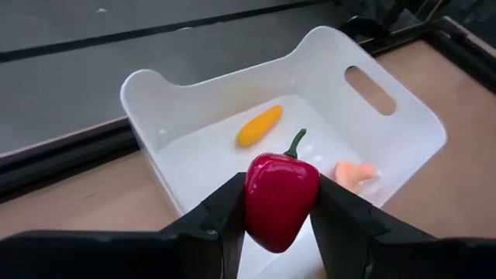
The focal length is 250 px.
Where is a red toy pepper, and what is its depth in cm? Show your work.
Location: (282, 199)
Endpoints: (244, 191), (318, 191)
Span in the image = 318 − 244 = 74 px
Real span ≈ 2.5 cm
Distance from the camera = focal length × real span ÷ span in the image = 250 × 2.5 ÷ 74 = 8.4 cm
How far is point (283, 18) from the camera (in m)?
1.888
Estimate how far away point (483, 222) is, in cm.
25.3
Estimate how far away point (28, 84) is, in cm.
108.6
